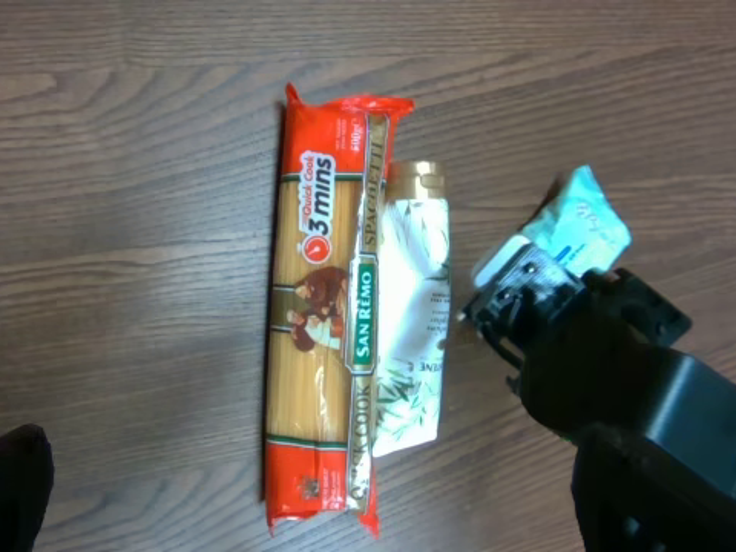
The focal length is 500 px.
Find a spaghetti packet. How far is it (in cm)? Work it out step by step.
Pixel: (338, 131)
Endpoints: (315, 513), (349, 99)
Apparent size = sqrt((349 - 315)^2 + (513 - 99)^2) = 415 px
Real size ≈ 28.3 cm
Depth = focal length * real size / apparent size = 500 * 28.3 / 415 = 34.1 cm
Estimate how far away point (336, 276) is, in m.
0.336
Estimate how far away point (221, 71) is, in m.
0.357
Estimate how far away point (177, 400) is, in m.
0.350
